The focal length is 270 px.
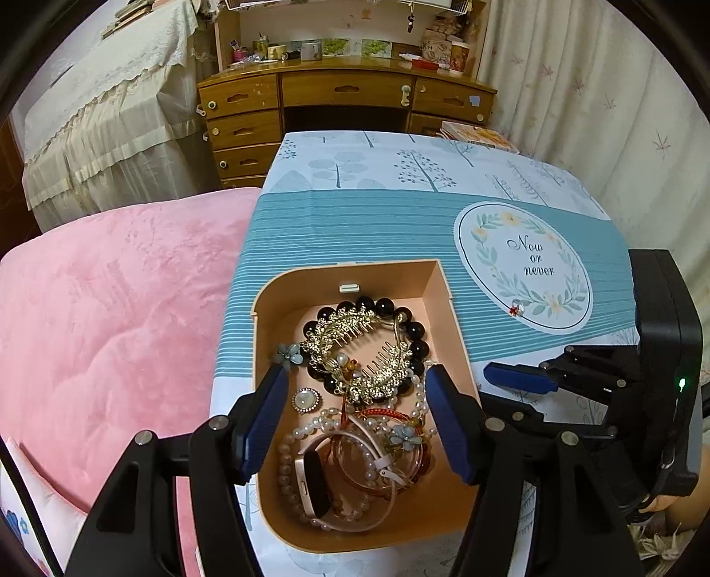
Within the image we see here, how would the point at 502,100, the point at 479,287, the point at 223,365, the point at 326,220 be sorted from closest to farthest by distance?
the point at 223,365 < the point at 479,287 < the point at 326,220 < the point at 502,100

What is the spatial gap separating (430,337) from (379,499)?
0.126m

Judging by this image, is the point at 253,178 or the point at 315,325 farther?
the point at 253,178

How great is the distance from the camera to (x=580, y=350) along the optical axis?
0.147 metres

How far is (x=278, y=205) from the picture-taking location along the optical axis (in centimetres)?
30.2

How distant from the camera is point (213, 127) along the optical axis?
33.40 inches

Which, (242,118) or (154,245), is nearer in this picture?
(154,245)

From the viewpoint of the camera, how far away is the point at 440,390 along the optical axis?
97mm

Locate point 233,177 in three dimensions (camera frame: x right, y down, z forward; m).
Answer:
(-0.556, -0.571, 1.082)

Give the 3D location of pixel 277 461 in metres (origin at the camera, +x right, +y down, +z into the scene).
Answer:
(-0.049, 0.104, 0.150)

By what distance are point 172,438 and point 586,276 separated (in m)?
0.429

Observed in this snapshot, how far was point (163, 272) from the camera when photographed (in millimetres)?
398

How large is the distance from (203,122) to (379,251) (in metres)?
1.170

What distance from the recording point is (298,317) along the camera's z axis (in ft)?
0.693

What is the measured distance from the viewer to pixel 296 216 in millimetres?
290

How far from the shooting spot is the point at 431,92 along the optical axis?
781 mm

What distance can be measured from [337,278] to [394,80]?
0.985 metres

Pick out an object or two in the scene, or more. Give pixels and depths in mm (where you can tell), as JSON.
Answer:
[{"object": "pink watch", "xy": [311, 480], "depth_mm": 132}, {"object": "tan jewelry box", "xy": [351, 539]}, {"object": "round pearl brooch", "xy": [306, 401], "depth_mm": 175}, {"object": "gold hair comb", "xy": [390, 375], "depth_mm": 175}, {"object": "pink blanket", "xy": [111, 310]}]
